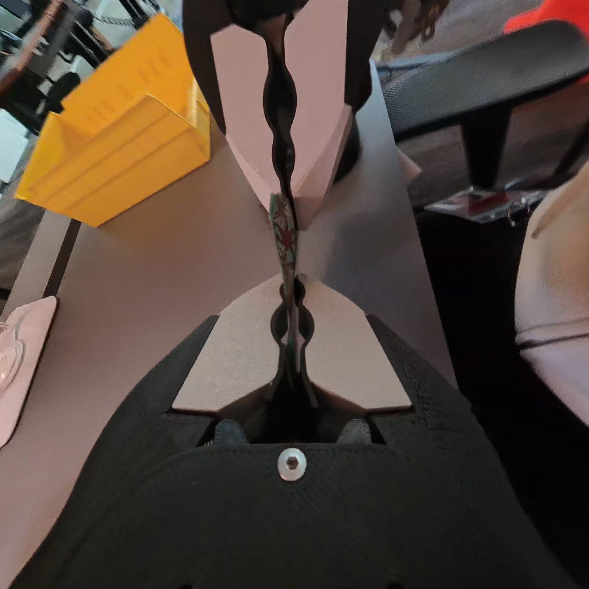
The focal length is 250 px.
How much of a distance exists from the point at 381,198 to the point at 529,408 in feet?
0.687

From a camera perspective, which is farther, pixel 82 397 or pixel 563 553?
pixel 82 397

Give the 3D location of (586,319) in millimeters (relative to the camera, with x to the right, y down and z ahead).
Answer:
(164, 14, 139)

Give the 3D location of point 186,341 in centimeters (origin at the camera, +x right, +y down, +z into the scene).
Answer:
(-3.7, 1.6, 8.4)

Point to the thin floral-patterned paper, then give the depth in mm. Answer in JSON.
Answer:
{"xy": [284, 242], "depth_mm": 110}

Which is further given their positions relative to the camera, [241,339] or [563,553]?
[563,553]

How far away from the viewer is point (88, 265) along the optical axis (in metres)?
0.416

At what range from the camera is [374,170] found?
0.243 m

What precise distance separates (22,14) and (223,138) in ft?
13.862

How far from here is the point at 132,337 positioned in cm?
30.9

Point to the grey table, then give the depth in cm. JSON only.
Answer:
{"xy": [159, 271], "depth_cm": 33.3}

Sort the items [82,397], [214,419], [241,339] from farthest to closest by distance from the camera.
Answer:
1. [82,397]
2. [241,339]
3. [214,419]

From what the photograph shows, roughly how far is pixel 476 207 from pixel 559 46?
6.61 inches

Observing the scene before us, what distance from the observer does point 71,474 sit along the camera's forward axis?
0.272 m

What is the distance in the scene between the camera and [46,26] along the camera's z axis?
164.0 centimetres

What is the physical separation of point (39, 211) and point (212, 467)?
390.1cm

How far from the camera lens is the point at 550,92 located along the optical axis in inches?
10.15

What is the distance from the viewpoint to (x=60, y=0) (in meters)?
1.748

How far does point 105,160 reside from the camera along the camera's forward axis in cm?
33.4
